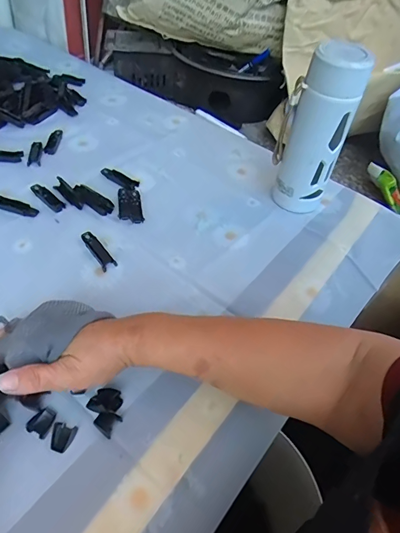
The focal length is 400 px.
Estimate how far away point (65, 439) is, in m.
0.346
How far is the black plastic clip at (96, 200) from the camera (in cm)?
54.8
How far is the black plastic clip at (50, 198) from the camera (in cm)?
54.3
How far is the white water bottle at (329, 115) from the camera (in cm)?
51.8
